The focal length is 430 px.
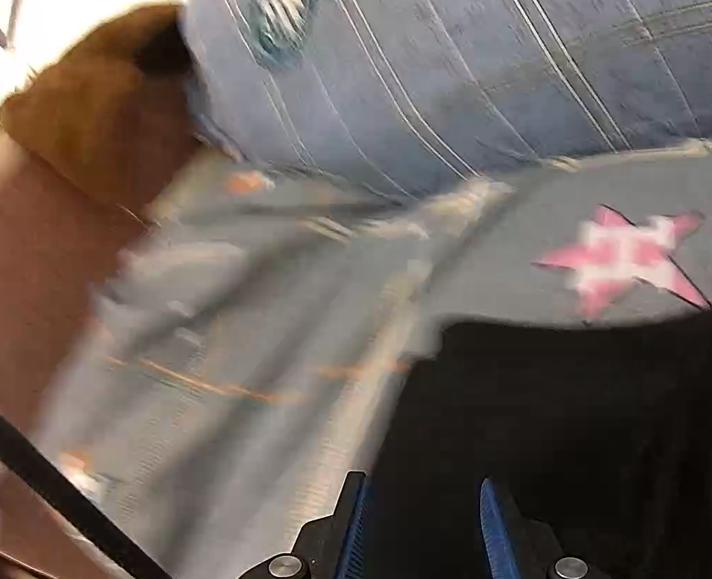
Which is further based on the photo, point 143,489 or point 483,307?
point 143,489

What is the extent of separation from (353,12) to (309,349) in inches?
13.33

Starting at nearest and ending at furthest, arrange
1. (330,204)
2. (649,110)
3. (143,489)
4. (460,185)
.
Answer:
(649,110)
(143,489)
(460,185)
(330,204)

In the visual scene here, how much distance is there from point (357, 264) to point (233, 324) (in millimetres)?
133

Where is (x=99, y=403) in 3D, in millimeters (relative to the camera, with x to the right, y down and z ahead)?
(-252, 94, 353)

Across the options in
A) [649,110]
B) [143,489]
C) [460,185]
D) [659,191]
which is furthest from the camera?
[460,185]

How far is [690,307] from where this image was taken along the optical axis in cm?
14.8

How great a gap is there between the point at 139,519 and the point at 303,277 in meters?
0.28

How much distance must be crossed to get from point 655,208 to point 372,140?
0.30 meters

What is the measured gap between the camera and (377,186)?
1.589 feet

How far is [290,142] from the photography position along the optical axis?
51.3 cm

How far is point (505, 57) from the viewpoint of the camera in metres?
0.32

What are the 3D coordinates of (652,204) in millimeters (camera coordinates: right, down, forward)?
(174, -61, 214)

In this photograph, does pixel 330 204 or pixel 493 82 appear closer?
pixel 493 82

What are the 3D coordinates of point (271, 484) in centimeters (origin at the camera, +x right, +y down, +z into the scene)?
(-6.0, 12.8, 26.6)

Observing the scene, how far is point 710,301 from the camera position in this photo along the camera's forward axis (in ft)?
0.47

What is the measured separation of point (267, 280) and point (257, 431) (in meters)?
0.16

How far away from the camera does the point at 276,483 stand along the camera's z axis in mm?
262

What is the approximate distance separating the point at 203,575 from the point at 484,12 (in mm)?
500

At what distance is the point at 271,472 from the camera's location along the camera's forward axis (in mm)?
276

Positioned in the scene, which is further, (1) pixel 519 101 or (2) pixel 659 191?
(1) pixel 519 101

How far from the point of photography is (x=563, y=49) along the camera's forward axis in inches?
11.13

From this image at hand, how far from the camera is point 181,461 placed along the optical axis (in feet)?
1.06
